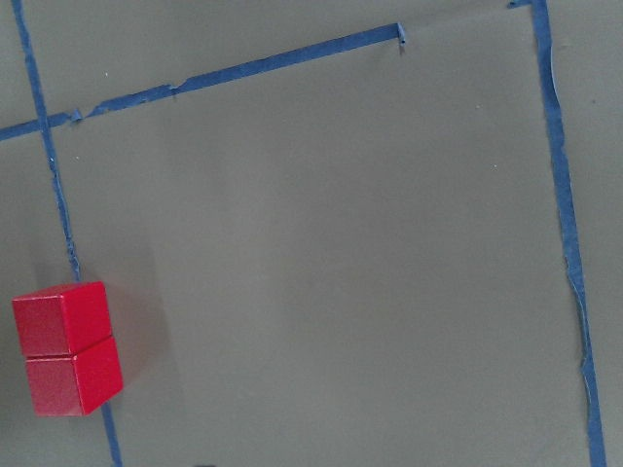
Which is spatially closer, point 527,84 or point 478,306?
point 527,84

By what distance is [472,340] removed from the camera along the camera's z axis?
1.083 ft

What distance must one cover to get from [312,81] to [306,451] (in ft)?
0.967

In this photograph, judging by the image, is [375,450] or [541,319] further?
[375,450]

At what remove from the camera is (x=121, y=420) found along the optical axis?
0.406 meters

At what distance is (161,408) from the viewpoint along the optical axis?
395 mm

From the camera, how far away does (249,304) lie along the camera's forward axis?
0.366 m

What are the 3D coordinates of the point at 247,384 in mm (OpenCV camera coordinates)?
(-54, 127, 374)

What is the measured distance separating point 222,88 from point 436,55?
161 mm

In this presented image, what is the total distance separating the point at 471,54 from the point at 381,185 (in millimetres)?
108

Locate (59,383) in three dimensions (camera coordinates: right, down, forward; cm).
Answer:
(-19.9, 12.0, 35.4)

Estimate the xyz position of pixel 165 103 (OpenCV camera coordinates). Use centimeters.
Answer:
(-11.8, -10.4, 36.2)

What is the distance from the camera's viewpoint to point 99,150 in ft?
1.247

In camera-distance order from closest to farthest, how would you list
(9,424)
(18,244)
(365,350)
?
1. (365,350)
2. (18,244)
3. (9,424)

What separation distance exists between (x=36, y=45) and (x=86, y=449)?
36.6 cm

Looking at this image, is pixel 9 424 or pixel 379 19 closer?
pixel 379 19

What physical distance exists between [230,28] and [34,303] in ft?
0.857

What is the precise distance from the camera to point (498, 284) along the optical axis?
32.2 cm

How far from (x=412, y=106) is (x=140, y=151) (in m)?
0.220

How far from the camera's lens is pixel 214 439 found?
387 millimetres

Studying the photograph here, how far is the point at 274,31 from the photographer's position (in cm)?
33.7

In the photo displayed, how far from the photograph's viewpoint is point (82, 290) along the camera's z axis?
369 millimetres

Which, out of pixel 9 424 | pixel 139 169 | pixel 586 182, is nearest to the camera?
pixel 586 182
